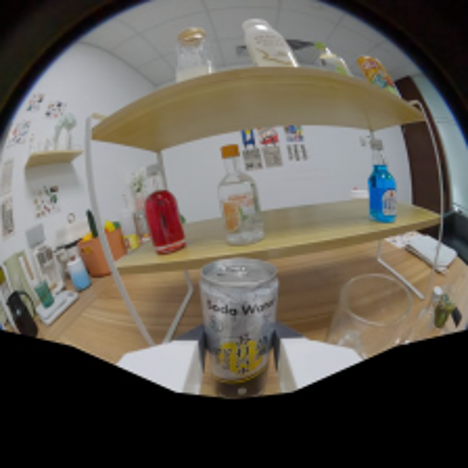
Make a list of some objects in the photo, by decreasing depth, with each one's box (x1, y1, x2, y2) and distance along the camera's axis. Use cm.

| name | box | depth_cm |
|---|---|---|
| white plastic bottle | [119, 194, 140, 251] | 61.1 |
| glass jar | [134, 209, 150, 242] | 59.9 |
| orange container | [77, 228, 127, 278] | 51.6 |
| red liquid bottle | [144, 165, 186, 255] | 17.7 |
| two-tier wooden shelf | [92, 67, 441, 305] | 17.5 |
| clear bottle with orange cap | [217, 144, 263, 244] | 16.2 |
| blue liquid bottle | [368, 138, 397, 224] | 14.7 |

